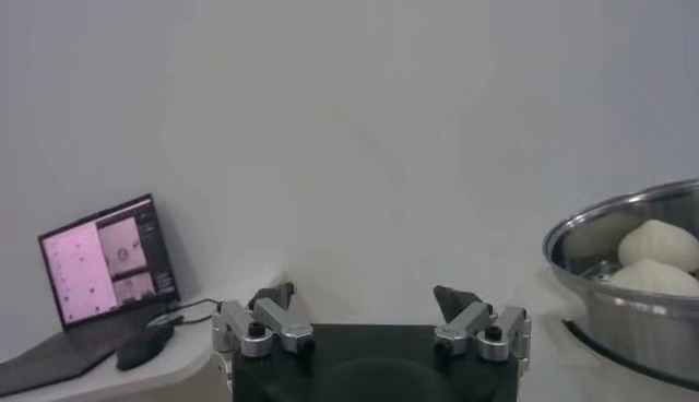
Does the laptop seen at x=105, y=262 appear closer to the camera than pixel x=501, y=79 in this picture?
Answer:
no
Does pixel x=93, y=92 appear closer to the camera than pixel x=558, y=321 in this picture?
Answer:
no
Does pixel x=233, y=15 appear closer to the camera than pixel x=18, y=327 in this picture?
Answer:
yes
